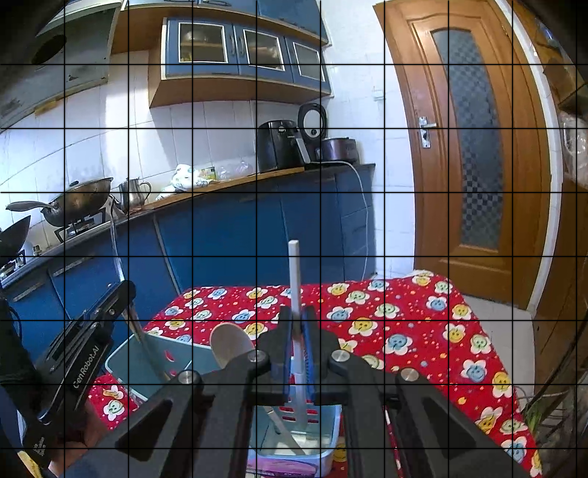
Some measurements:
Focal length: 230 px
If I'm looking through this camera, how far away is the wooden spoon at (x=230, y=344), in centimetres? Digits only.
13.6
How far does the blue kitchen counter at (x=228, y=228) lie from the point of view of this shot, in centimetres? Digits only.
72.0
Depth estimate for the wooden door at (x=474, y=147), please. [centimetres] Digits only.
78.7
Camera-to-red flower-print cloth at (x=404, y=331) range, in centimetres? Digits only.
26.9
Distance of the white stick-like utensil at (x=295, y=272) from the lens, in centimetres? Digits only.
11.3
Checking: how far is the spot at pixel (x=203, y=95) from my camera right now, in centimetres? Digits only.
88.8
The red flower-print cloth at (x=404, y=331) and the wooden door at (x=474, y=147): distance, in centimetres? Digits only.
114.9
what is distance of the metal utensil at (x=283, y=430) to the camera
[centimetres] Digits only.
14.2
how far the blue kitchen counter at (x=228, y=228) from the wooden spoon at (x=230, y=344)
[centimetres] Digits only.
62.7
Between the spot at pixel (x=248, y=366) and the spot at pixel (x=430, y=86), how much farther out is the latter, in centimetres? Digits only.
71.7
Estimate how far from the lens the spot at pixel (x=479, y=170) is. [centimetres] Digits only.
82.0
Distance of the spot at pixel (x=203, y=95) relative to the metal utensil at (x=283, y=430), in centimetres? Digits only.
131.7
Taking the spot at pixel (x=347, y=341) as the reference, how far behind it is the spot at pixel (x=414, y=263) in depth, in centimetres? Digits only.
103.1
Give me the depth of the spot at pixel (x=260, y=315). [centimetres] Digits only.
36.4
